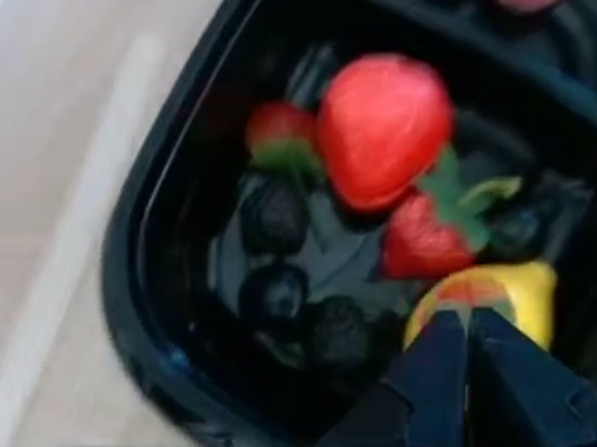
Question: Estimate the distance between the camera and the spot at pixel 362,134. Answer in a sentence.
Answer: It's about 187 millimeters away.

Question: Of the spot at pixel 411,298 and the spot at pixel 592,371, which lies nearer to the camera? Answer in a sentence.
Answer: The spot at pixel 592,371 is nearer the lens.

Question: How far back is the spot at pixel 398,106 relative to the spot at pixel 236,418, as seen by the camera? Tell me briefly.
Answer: Something like 30 millimeters.

